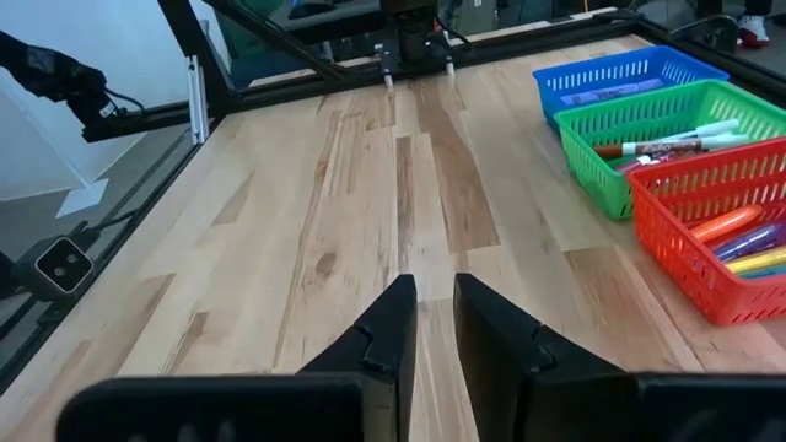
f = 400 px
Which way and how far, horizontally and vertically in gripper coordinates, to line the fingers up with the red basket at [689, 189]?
20.4 cm right / 2.5 cm down

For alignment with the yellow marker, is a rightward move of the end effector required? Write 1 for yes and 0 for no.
1

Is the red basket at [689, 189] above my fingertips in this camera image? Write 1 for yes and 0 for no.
1

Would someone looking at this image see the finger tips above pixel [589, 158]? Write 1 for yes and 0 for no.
0

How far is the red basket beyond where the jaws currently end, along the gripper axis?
19.1 cm

